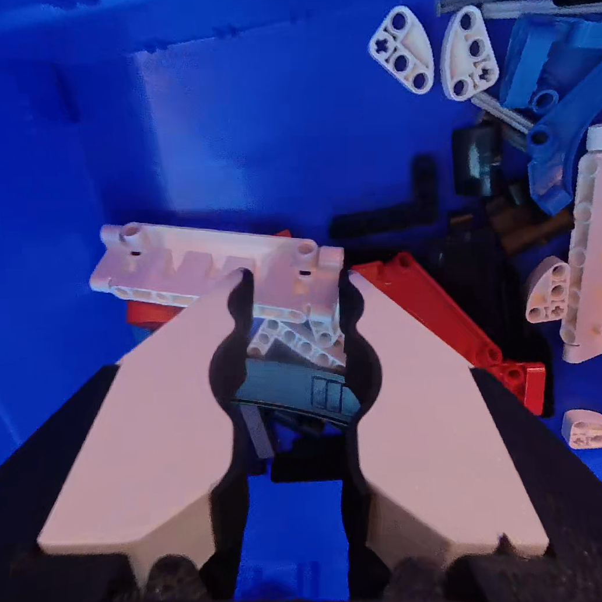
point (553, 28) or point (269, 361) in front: point (553, 28)
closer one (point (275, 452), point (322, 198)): point (322, 198)
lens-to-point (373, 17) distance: 15.1 cm
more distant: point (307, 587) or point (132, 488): point (307, 587)
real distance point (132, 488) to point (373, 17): 15.0 cm
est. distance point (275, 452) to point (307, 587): 5.8 cm
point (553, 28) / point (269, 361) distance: 14.1 cm
